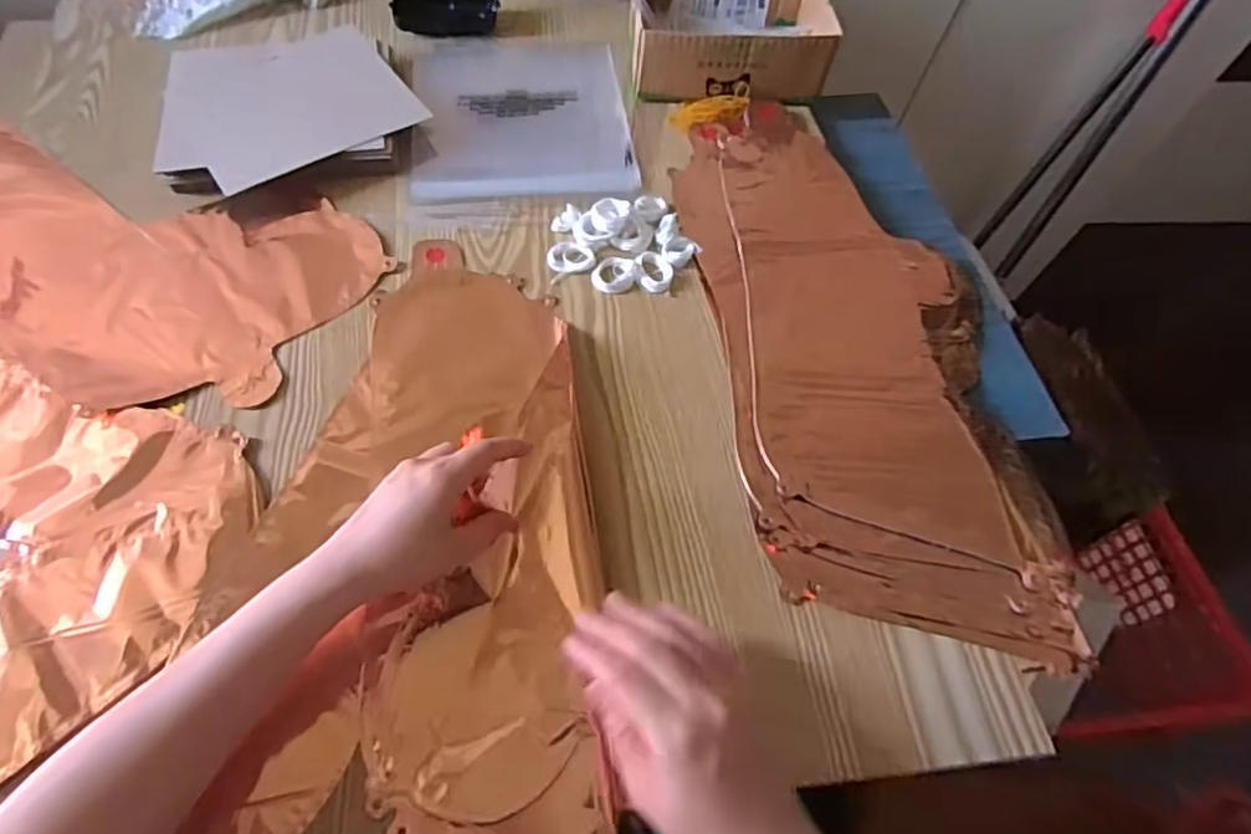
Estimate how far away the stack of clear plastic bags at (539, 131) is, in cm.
67.1
